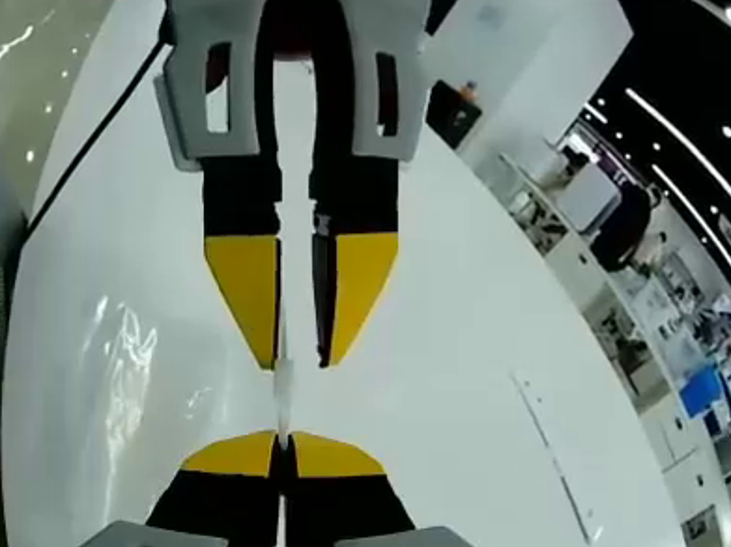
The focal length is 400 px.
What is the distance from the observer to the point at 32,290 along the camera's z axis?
0.204m

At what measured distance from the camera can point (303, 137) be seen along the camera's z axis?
0.658 m

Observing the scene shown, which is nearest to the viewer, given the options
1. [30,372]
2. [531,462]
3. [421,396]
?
[30,372]

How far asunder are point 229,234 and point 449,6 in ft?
11.900

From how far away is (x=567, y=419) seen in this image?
56.4 cm

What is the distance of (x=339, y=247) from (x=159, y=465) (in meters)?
0.184

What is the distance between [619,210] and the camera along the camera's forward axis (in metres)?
2.311

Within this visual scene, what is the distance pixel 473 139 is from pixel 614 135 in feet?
12.128

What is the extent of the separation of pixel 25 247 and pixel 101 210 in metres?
0.086

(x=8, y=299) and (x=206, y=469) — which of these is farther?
(x=8, y=299)

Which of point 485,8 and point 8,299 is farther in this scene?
point 485,8

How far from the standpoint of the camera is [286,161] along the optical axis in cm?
55.8

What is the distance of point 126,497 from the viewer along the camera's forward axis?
170 millimetres

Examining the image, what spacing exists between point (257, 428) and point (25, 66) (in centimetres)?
277.2

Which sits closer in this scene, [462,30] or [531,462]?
[531,462]

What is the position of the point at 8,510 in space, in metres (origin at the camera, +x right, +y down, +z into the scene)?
(-0.174, 0.135, 0.115)

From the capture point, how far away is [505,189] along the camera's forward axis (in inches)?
115.14

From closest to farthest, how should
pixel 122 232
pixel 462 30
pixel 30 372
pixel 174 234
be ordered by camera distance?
pixel 30 372 < pixel 122 232 < pixel 174 234 < pixel 462 30

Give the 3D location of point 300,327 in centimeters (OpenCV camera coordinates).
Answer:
(-5.8, 4.9, 35.3)

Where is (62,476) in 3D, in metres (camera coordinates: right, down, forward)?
(-0.158, 0.121, 0.151)

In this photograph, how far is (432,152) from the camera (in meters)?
1.183

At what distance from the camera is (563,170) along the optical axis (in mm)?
2522

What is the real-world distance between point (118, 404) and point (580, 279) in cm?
267.8
